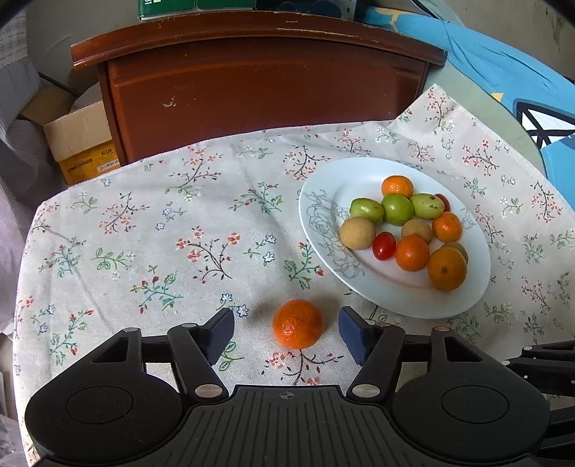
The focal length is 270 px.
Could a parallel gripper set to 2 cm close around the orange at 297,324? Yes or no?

No

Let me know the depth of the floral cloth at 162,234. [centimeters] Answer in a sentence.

The distance from the camera to the floral cloth at 162,234 is 21.6 cm.

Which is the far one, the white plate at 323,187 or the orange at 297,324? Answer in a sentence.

Seen from the camera, of the white plate at 323,187 and the orange at 297,324 the further one is the white plate.

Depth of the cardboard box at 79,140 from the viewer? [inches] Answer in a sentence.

The depth of the cardboard box at 79,140 is 11.7 in.

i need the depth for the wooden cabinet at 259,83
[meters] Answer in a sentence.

The wooden cabinet at 259,83 is at a depth of 0.261 m.

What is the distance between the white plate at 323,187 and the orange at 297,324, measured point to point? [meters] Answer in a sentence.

The 3D distance between the white plate at 323,187 and the orange at 297,324 comes to 0.150 m.

